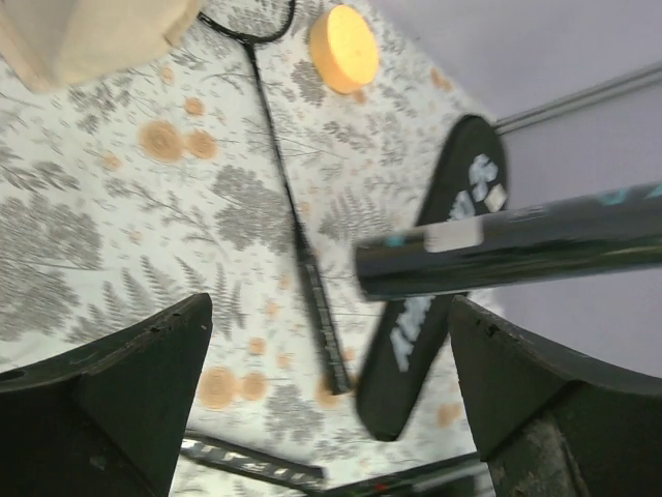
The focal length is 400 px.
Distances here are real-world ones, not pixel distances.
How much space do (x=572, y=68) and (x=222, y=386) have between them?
2.804ft

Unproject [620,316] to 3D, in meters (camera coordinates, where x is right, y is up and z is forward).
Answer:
(0.535, -0.119, 0.742)

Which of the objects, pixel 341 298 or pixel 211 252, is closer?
pixel 211 252

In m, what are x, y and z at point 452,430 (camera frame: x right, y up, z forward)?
(0.195, -0.289, 0.652)

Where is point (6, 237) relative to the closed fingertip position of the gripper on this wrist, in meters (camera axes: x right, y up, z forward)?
(-0.232, 0.030, 0.137)

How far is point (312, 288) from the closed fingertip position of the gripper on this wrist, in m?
0.31

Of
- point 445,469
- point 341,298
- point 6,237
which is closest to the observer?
point 6,237

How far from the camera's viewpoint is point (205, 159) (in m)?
0.40

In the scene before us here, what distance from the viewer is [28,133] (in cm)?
30.3

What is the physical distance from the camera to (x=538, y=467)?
3.29 inches

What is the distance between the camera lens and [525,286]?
0.87 m

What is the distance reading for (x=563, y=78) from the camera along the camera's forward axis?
0.81 meters

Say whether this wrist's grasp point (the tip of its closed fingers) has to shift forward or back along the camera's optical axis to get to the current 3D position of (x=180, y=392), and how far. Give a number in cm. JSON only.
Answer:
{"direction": "back", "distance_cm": 3.0}

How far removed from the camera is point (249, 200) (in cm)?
43.6

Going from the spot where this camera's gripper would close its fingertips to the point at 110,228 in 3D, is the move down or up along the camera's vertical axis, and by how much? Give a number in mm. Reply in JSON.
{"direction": "up", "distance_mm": 39}

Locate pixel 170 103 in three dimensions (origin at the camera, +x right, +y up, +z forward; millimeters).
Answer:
(-156, 144, 386)

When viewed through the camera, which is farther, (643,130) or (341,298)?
(643,130)

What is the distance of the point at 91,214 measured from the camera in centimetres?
32.6

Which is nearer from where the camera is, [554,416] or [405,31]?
[554,416]

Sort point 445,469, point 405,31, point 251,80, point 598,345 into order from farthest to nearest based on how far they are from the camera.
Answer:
point 598,345 → point 405,31 → point 445,469 → point 251,80

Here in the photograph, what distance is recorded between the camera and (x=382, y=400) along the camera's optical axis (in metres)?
0.52

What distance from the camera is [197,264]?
0.39 metres

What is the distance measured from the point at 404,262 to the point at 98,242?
252 millimetres

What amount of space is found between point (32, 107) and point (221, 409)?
30.0 centimetres

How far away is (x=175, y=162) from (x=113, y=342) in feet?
1.05

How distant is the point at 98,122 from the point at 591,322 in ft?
2.82

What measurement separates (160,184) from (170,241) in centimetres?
5.3
